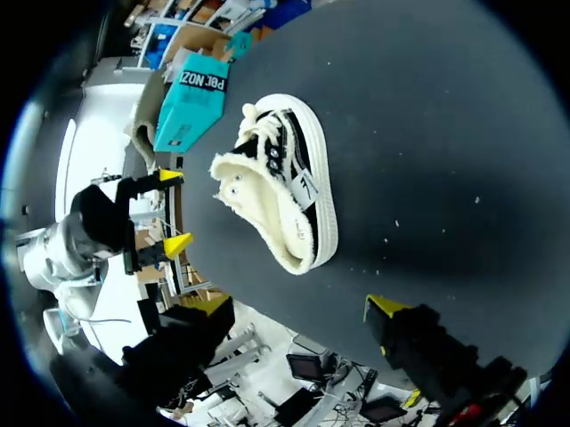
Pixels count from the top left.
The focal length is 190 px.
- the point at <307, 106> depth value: 22.9 cm
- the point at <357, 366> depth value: 85.2 cm
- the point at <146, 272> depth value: 129.2 cm
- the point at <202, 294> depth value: 191.9 cm
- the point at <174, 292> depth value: 117.1 cm
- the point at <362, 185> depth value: 20.6 cm
